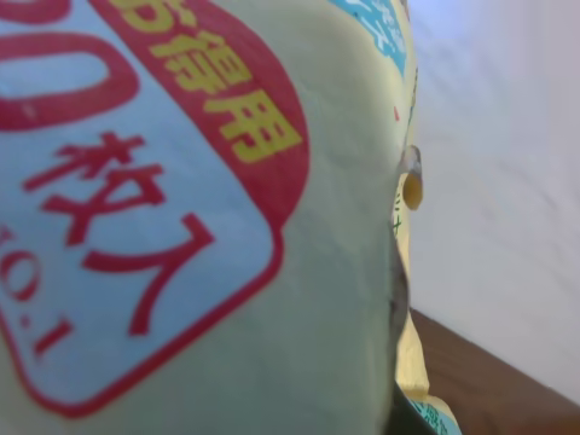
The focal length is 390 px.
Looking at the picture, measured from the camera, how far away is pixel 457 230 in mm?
342

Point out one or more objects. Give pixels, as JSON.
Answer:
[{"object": "packet", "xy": [148, 218]}]

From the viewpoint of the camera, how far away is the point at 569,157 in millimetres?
284

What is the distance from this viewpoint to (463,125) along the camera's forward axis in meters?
0.30

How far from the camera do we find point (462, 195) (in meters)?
0.33
